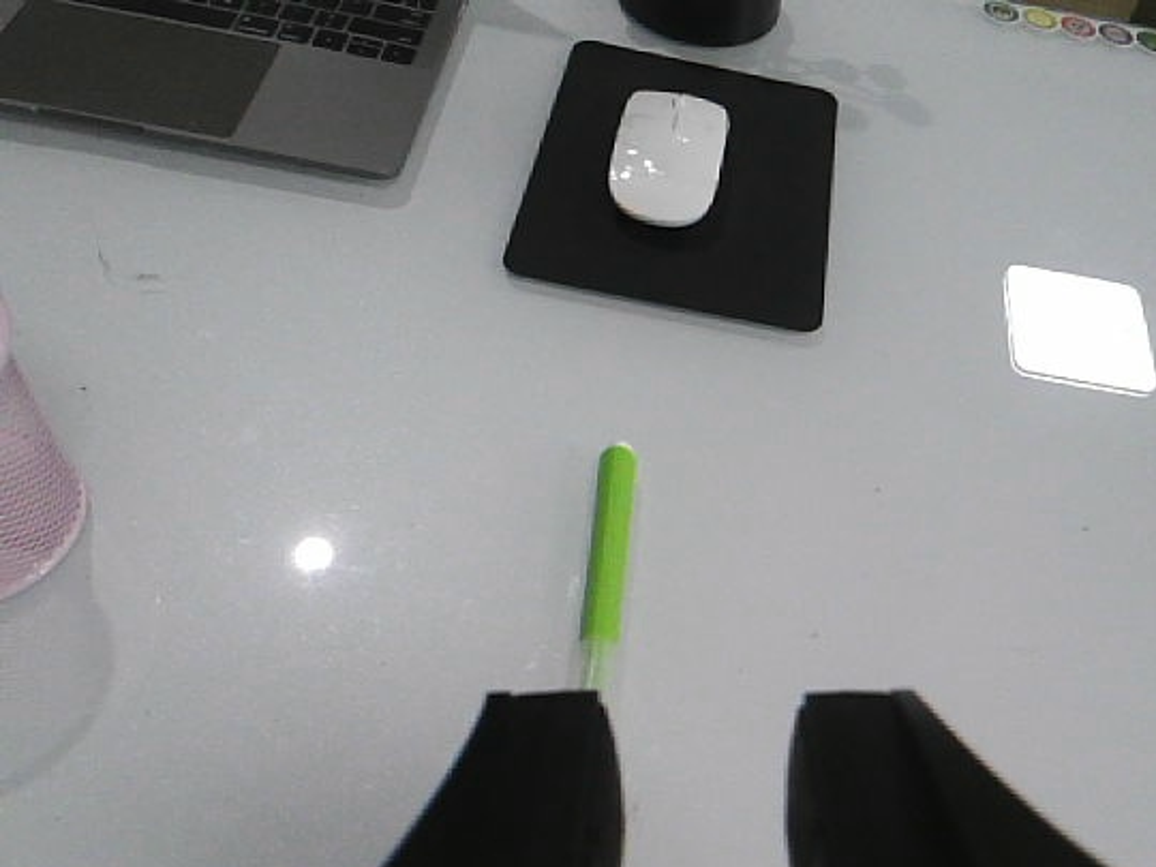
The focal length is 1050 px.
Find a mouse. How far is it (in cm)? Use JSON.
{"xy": [673, 133], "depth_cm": 56.8}
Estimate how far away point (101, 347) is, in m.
0.46
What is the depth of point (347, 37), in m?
0.60
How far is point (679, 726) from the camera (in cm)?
40.0
